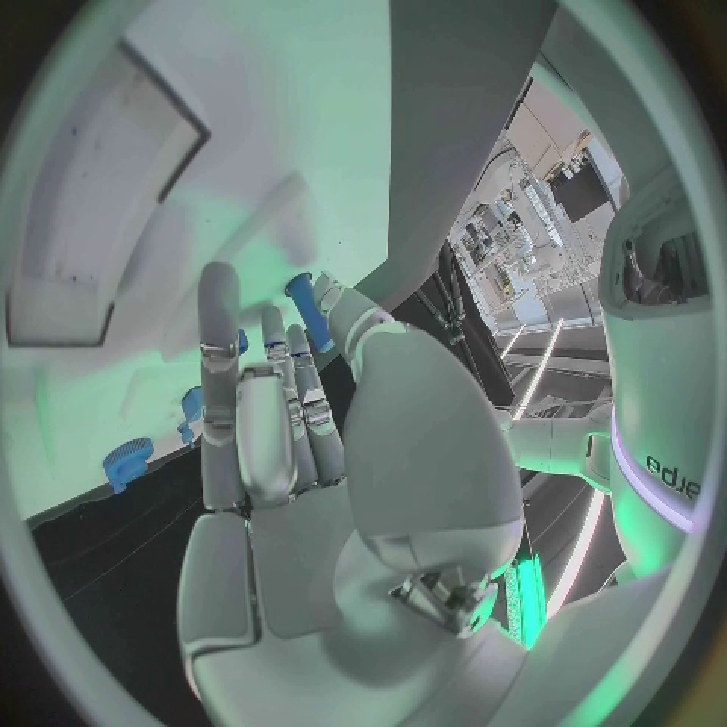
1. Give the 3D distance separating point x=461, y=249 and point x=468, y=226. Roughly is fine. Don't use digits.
Thirty-six centimetres
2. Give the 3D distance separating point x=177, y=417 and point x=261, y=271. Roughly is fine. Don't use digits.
Sixteen centimetres
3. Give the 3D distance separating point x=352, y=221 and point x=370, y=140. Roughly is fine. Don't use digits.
Five centimetres
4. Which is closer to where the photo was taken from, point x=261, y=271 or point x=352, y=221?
Point x=261, y=271
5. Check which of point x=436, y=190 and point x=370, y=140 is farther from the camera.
Point x=436, y=190
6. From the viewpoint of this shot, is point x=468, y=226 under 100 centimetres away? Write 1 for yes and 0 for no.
0
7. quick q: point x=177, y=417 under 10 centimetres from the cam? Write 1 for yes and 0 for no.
0
